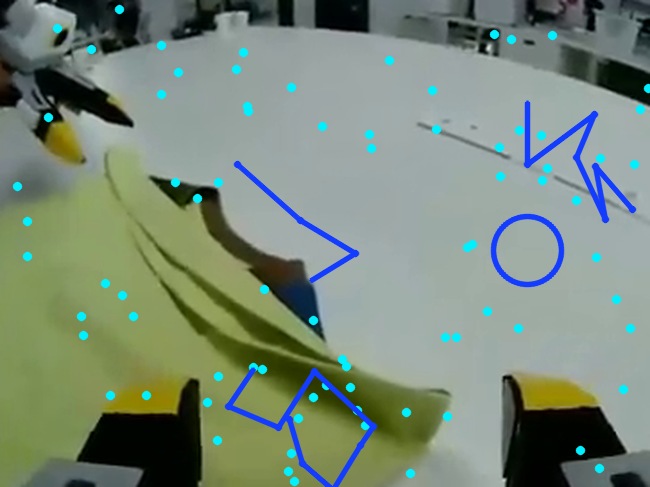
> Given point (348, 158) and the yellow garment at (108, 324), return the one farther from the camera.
point (348, 158)
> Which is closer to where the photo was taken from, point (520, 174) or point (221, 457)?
That's point (221, 457).
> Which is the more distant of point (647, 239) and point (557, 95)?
Point (557, 95), by depth.
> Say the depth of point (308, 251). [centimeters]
Point (308, 251) sits about 24.5 centimeters away.
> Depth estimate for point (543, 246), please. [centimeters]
Depth: 23.6 centimeters.
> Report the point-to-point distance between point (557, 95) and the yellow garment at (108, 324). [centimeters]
They're about 72.5 centimeters apart.
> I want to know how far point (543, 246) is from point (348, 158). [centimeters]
Around 19.5 centimeters.
